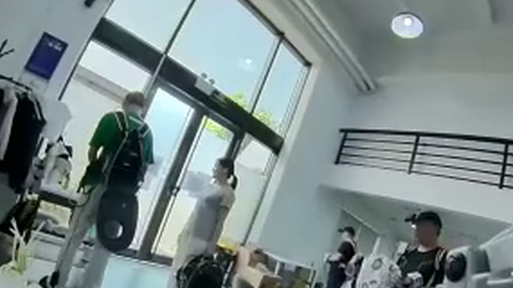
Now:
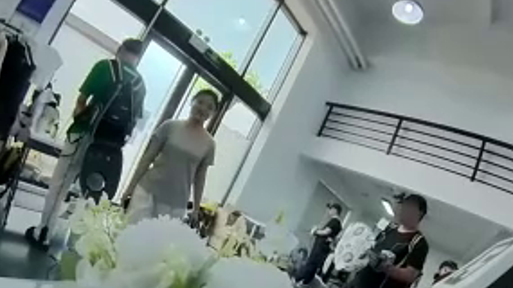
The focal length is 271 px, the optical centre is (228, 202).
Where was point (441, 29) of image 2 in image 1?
[445, 38]
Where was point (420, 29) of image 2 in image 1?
[423, 42]
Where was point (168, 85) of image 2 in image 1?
[178, 130]
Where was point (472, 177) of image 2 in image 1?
[500, 184]
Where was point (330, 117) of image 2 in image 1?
[345, 144]
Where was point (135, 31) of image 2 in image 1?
[142, 81]
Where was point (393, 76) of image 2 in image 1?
[403, 93]
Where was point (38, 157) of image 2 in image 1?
[53, 208]
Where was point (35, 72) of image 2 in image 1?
[45, 127]
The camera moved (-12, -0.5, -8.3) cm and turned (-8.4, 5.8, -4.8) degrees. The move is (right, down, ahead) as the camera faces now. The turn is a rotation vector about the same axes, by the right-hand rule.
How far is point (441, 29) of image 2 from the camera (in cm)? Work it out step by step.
In image 1: (445, 38)
Lens distortion: too large to triangulate
Depth ≈ 379.0 cm
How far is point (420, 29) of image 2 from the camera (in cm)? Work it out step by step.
In image 1: (423, 42)
Lens distortion: too large to triangulate
Depth ≈ 408.6 cm
